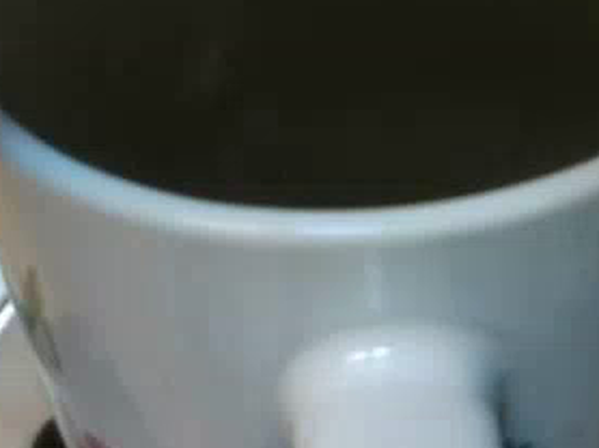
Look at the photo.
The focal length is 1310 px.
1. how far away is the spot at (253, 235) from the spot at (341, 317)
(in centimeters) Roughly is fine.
1 centimeter
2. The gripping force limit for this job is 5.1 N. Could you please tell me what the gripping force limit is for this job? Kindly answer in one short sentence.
The gripping force limit is 5.1 N.
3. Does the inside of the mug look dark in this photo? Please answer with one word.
Yes
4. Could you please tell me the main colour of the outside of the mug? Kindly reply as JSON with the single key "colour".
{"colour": "white"}
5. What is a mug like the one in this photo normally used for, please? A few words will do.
Drinking hot drinks
